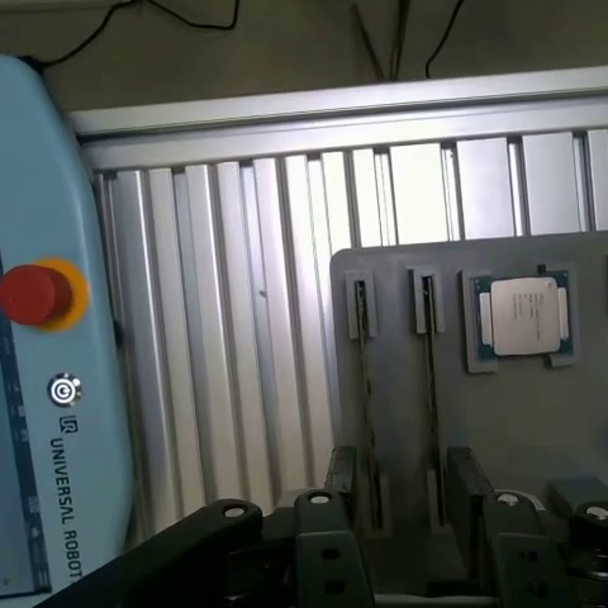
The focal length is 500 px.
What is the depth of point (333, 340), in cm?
29.7
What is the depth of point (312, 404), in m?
0.298
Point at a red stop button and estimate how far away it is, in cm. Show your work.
Position in the image: (33, 294)
Edges: (34, 265), (34, 324)
Size in pixels = 324 - 265 = 59 px
True size ≈ 2.8 cm
Distance = focal length · true size / size in pixels = 500 · 2.8 / 59 = 23.7 cm
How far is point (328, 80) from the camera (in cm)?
112.2
